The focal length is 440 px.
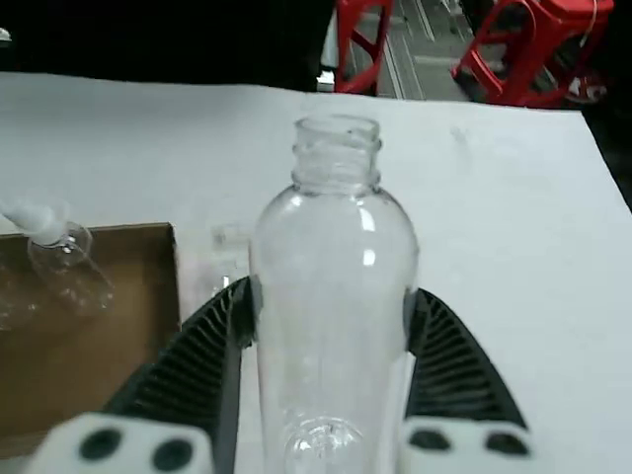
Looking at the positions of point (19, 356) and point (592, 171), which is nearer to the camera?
point (19, 356)

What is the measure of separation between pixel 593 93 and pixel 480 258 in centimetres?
153.2

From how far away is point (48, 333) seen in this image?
1.181ft

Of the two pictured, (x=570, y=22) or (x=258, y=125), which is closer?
(x=258, y=125)

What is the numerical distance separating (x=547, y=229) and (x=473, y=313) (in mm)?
150

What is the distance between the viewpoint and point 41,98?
0.49 meters

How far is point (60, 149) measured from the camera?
18.14 inches

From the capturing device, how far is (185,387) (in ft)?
0.29

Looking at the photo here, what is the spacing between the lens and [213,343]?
104mm

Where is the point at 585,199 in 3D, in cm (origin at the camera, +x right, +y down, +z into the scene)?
(31.0, -4.4, 52.9)

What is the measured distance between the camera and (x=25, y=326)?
0.36m

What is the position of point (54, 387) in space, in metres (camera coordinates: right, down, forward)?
(-0.205, 0.115, 0.340)

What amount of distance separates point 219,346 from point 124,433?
32 millimetres

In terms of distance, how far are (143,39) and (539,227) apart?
0.52 meters

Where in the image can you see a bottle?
(333,257)

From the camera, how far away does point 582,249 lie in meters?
0.49

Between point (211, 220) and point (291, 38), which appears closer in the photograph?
point (211, 220)

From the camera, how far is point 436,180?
0.51m
